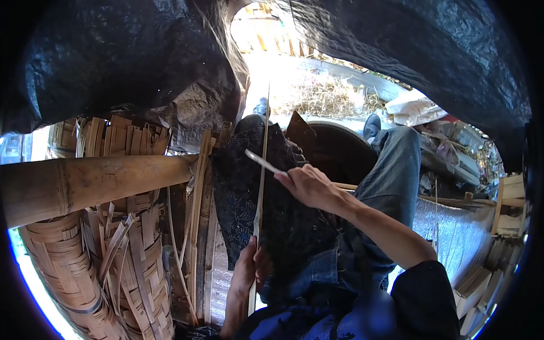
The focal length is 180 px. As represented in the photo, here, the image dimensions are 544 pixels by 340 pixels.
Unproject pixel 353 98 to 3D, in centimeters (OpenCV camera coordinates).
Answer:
(50.8, -44.3, 94.1)

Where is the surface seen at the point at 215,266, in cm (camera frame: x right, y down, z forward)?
(-19.5, 33.7, 52.0)

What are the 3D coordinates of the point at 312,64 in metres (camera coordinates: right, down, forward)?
(0.258, -0.665, 0.942)

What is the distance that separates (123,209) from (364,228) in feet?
1.752

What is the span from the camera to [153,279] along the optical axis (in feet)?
1.274

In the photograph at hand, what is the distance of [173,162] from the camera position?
1.246 ft

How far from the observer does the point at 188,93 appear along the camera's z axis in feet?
1.806

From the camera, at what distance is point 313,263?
0.298 m

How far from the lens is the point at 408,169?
33.6 centimetres

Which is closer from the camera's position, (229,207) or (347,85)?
(229,207)

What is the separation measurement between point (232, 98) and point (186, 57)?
249 mm

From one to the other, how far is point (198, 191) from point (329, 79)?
3.202 feet

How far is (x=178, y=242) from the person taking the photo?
1.786ft

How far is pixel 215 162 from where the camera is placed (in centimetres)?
40.5

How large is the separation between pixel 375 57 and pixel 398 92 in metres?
0.711

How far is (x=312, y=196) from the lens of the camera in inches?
12.82

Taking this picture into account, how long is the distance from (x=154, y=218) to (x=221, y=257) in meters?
0.255

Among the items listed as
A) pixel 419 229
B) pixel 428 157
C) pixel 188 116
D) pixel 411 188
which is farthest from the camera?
pixel 428 157

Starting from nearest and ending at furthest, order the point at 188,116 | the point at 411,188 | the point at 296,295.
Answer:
the point at 296,295, the point at 411,188, the point at 188,116

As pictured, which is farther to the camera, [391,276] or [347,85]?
[347,85]

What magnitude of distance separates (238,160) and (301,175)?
0.142 m

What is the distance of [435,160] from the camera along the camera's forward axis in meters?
0.811
